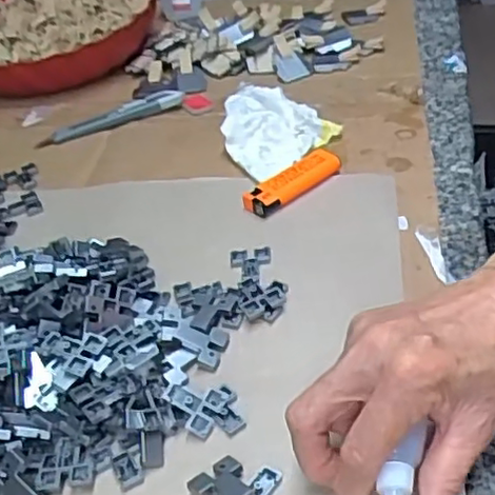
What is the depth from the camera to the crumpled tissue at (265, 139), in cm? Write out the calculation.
Opposite edges: (220, 130), (320, 130)
Physical size across the line of sight ≈ 8.2 cm
Size in pixels = 320 − 220 = 100 px
Focal length ≈ 670 px
Distance from the camera = focal length × physical size / size in pixels = 670 × 8.2 / 100 = 54.9 cm
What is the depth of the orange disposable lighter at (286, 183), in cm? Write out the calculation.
Opposite edges: (247, 210), (336, 155)
Physical size across the line of sight ≈ 7.8 cm
Size in pixels = √((336 − 247)² + (210 − 155)²) = 105 px
Distance from the camera = focal length × physical size / size in pixels = 670 × 7.8 / 105 = 49.8 cm
